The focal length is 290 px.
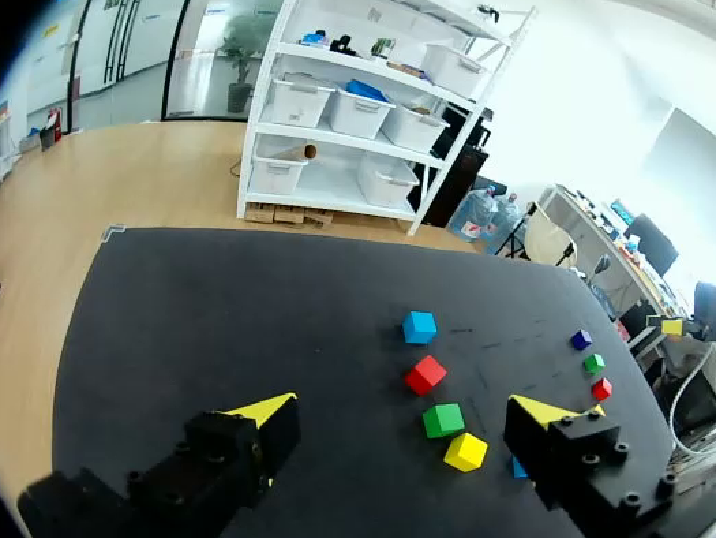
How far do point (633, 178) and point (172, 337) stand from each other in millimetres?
3535

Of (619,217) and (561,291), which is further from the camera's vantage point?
(619,217)

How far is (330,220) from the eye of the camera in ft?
5.594

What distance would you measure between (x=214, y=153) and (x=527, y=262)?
7.413 feet

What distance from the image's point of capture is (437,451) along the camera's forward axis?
24.9 centimetres

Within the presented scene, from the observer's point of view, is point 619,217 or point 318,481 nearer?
point 318,481

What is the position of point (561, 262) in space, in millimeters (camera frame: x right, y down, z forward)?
(1177, -60, 1376)

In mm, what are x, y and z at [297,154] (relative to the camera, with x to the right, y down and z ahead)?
(-322, -587, 1385)

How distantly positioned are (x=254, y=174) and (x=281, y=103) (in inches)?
16.44

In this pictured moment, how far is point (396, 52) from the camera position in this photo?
139.4 centimetres

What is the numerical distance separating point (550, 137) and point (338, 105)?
189.7 cm

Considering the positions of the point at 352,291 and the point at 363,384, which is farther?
the point at 352,291

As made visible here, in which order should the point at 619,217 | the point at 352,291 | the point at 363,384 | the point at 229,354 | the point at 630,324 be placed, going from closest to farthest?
the point at 229,354 < the point at 363,384 < the point at 352,291 < the point at 630,324 < the point at 619,217

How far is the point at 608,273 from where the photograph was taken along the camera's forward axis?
202.7 cm

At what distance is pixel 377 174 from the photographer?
63.20 inches

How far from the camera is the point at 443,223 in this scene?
2104mm

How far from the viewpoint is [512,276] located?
22.06 inches

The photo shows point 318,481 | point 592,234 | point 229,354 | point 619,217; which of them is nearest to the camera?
point 318,481

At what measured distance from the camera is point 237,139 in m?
2.234

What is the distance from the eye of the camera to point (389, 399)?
28.4 centimetres

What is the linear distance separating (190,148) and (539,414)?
261.2cm

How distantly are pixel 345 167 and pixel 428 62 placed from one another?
3.120 ft

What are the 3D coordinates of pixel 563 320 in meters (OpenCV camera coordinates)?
(0.453, 0.107, 0.510)
